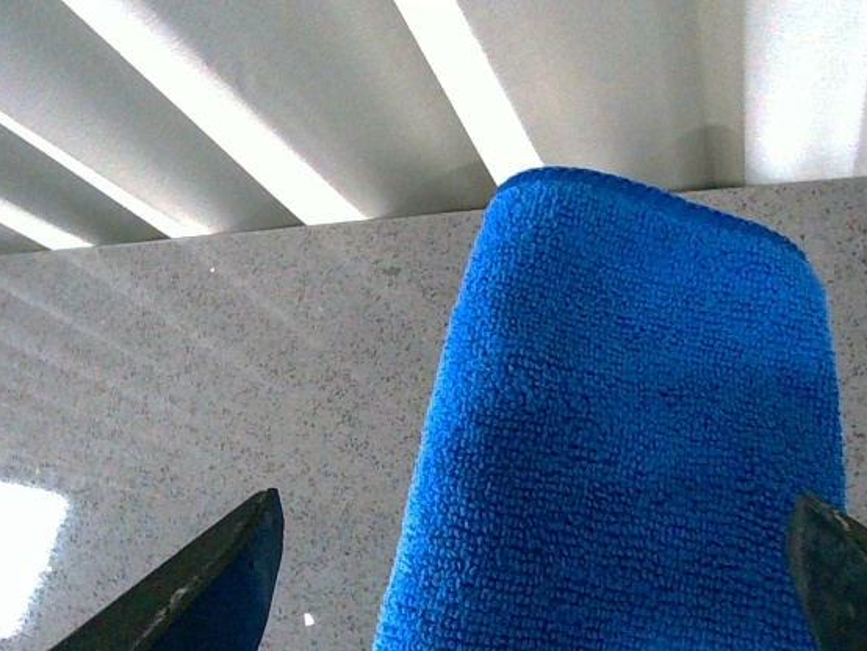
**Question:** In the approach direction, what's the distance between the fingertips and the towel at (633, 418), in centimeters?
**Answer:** 3.3

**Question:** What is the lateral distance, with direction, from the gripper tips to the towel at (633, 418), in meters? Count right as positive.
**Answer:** 0.025

